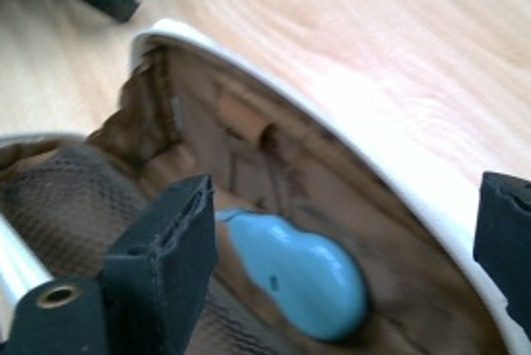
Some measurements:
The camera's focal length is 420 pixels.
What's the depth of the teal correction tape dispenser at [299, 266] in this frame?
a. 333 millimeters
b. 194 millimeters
b.
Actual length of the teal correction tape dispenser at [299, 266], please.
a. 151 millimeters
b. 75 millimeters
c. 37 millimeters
b.
